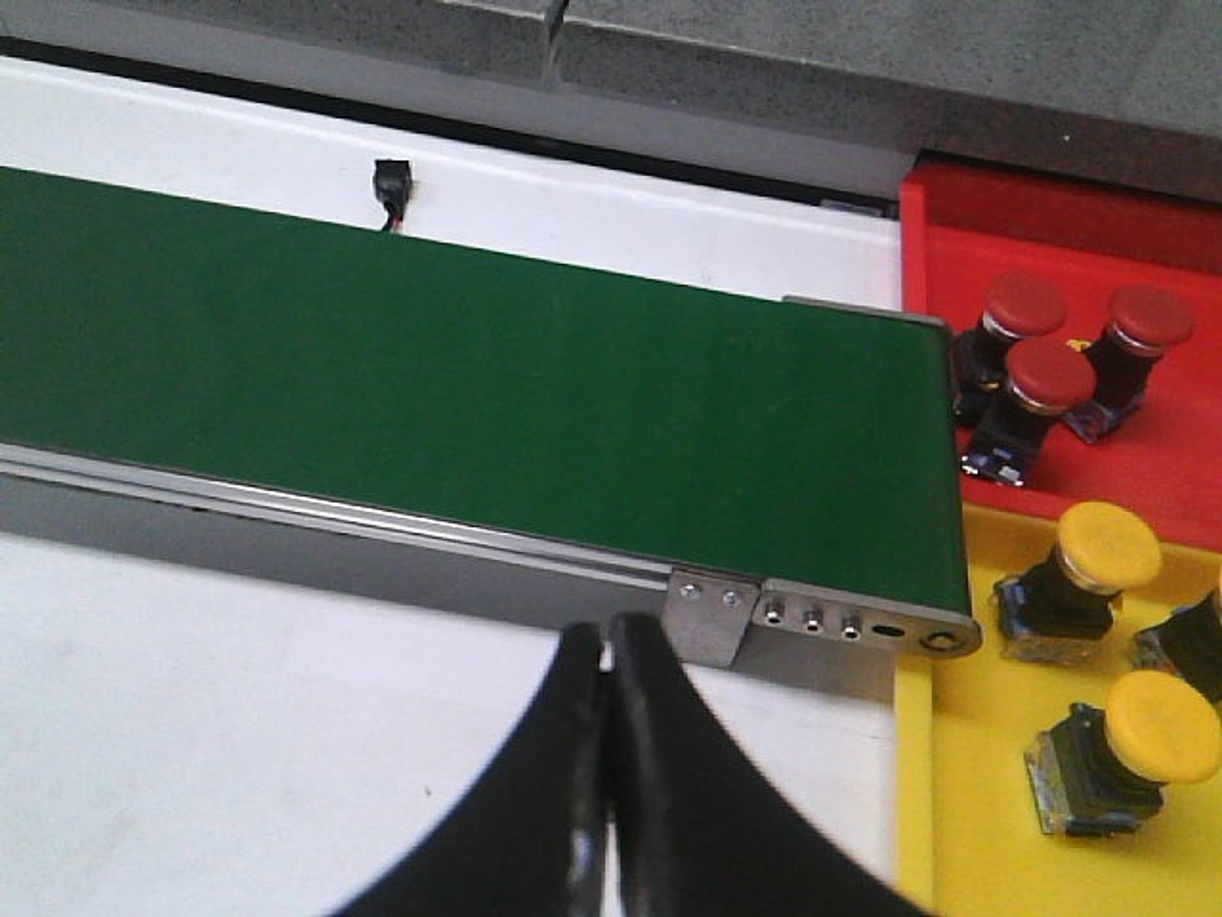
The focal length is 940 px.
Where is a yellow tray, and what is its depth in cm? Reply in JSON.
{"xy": [974, 851], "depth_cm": 35.4}
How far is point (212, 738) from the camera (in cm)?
36.2
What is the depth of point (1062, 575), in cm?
36.4
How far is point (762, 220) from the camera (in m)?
0.579
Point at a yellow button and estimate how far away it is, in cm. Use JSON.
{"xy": [1165, 730], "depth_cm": 30.9}
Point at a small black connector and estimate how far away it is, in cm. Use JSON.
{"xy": [392, 172], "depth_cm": 55.5}
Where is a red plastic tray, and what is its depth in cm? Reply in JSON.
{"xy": [978, 224], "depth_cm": 57.5}
